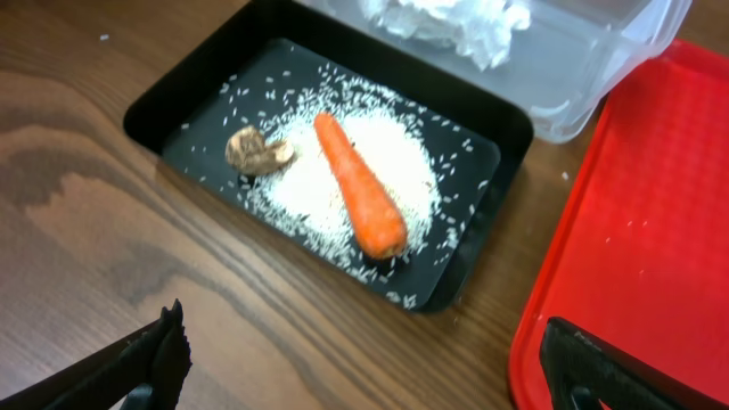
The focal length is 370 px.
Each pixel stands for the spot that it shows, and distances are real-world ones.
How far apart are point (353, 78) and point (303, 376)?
0.257m

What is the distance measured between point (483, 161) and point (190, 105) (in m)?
0.258

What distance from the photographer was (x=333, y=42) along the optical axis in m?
0.339

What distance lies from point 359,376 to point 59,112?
33.8cm

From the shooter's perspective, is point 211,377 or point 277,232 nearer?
point 211,377

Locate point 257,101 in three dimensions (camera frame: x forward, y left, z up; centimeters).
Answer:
(33.1, 9.6, 9.3)

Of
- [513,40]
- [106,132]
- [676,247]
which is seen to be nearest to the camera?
[676,247]

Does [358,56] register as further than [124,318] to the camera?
Yes

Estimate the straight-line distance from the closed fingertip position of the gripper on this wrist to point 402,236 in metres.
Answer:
0.162

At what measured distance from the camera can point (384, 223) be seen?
25.2cm

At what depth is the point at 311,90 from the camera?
0.339 metres

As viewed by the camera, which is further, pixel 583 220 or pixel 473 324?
pixel 583 220

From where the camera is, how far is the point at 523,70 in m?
0.362

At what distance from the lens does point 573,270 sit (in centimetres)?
28.0

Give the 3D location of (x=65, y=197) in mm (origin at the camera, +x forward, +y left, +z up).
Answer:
(288, 236, 7)

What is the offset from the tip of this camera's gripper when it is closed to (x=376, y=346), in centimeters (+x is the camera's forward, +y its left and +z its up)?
(15.7, -0.9, -6.3)

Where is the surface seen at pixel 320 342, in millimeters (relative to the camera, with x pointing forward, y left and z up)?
(252, 30, -93)

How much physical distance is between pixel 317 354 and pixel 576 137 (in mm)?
292

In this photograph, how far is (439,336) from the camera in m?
0.257

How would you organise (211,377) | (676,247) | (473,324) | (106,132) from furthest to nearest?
(106,132), (676,247), (473,324), (211,377)

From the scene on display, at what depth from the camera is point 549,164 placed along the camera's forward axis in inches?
12.67

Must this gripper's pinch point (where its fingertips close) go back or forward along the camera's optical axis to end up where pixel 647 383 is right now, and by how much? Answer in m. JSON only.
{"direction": "back", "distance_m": 0.034}

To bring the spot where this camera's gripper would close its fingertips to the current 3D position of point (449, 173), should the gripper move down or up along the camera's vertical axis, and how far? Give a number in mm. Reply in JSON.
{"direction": "up", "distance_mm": 61}

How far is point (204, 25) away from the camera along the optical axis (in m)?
0.373

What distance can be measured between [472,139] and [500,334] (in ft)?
0.536

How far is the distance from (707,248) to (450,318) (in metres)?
0.221

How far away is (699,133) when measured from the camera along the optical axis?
1.124 ft
